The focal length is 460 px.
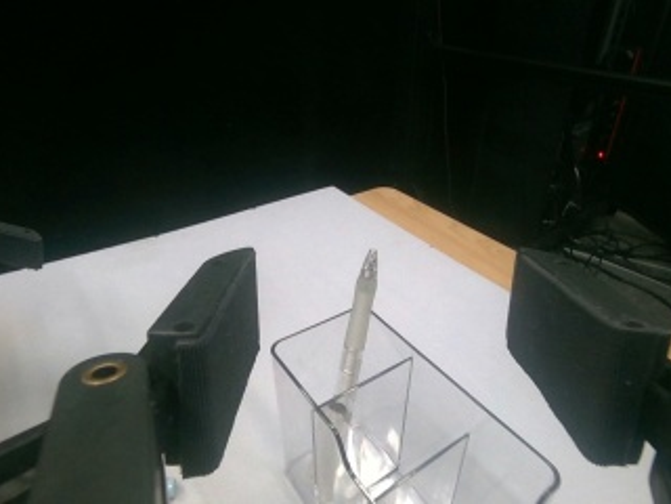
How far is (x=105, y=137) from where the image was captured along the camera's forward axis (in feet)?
2.226

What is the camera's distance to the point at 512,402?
33.1 cm

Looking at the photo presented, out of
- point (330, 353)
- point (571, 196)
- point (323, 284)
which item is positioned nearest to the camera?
point (330, 353)

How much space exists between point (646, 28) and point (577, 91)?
1.061 feet

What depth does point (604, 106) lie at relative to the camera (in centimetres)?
184.3

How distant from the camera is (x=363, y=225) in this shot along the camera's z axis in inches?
22.29

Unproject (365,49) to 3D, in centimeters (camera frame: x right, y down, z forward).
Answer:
(6.8, -45.1, 101.2)

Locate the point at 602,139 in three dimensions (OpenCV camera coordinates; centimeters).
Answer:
(112.6, -47.3, 190.7)

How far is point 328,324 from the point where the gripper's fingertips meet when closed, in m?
0.139

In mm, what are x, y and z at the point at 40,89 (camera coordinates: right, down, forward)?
(-394, -217, 605)

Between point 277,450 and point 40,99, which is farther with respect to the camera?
point 40,99

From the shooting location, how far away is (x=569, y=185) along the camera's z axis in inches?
72.69

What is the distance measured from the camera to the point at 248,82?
0.817 meters

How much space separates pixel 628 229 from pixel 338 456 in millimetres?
2239

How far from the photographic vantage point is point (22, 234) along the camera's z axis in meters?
0.283

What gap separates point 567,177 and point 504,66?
0.763 m

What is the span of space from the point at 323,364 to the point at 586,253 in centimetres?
191.8

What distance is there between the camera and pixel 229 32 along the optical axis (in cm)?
76.1

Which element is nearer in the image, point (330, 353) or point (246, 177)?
point (330, 353)

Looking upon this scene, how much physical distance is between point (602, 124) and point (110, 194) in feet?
6.296

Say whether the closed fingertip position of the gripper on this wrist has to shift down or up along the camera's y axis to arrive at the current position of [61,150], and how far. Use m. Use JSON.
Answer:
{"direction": "up", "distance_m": 0.151}

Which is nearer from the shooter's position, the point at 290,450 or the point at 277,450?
the point at 290,450

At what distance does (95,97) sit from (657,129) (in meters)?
1.899

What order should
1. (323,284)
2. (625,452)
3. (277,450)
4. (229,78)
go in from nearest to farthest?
(625,452), (277,450), (323,284), (229,78)

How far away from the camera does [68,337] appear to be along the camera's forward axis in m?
0.382

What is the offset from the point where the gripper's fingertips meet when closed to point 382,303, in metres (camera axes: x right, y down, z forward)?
(0.036, 0.042, 0.318)

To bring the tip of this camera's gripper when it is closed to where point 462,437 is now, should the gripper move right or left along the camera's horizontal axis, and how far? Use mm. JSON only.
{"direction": "right", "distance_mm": 50}
